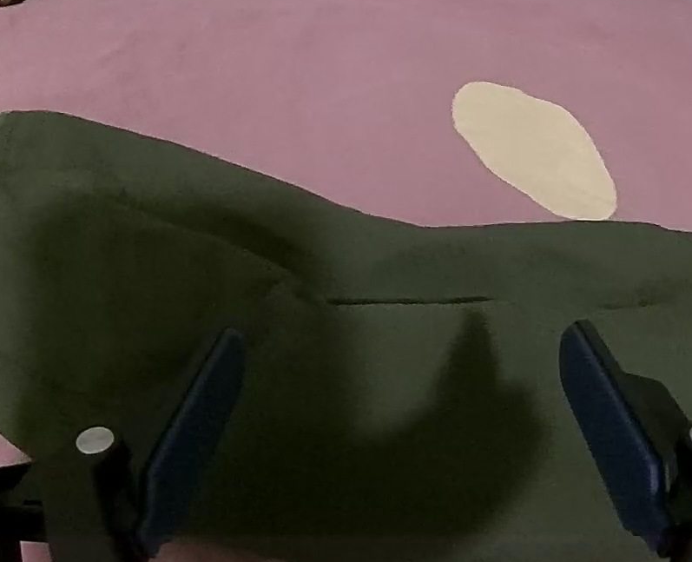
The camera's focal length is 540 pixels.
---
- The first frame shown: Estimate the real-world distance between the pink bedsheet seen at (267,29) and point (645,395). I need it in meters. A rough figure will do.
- 0.26m
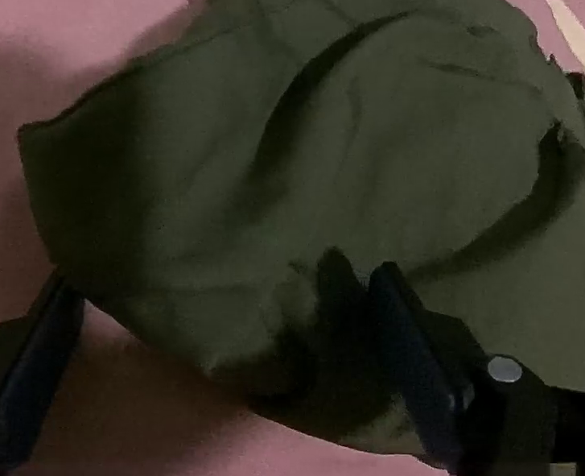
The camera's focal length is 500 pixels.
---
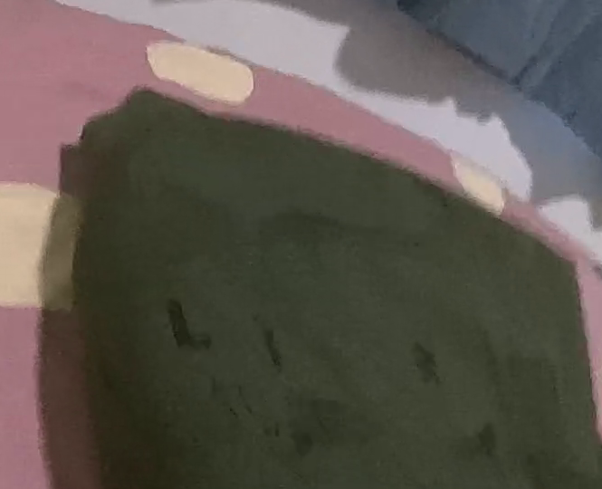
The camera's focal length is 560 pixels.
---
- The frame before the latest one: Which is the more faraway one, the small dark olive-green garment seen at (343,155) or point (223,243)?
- the small dark olive-green garment seen at (343,155)
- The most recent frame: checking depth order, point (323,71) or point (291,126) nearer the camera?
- point (291,126)
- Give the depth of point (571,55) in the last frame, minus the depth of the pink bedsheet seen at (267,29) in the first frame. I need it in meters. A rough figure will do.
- 0.54m
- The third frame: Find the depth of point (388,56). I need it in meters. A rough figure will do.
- 0.82m
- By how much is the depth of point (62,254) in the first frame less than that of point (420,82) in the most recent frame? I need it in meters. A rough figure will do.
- 0.72m
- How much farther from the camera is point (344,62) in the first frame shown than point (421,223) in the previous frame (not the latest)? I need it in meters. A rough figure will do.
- 0.12m
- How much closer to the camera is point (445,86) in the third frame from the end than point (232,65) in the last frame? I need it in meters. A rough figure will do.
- 0.25m
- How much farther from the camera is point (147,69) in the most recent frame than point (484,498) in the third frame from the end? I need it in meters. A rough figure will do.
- 0.30m
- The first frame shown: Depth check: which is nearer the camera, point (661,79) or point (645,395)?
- point (645,395)
